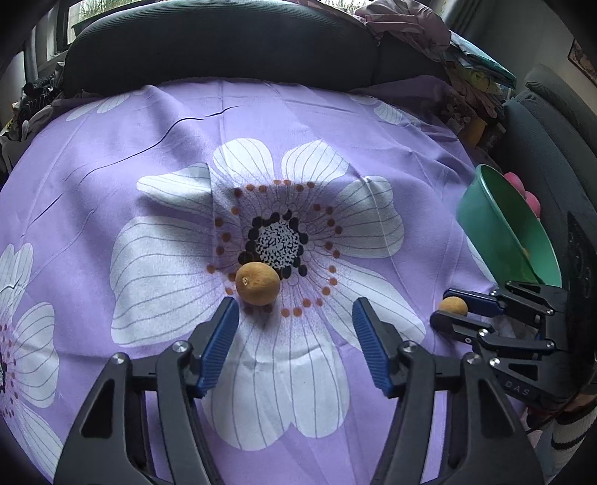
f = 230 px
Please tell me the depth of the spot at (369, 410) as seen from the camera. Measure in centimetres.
11.4 cm.
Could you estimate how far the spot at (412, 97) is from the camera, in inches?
18.2 in.
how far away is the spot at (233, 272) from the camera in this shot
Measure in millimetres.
147 mm.
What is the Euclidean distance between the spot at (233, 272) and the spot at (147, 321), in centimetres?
6.7 cm.
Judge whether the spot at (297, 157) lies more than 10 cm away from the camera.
Yes.
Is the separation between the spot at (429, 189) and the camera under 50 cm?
Yes.
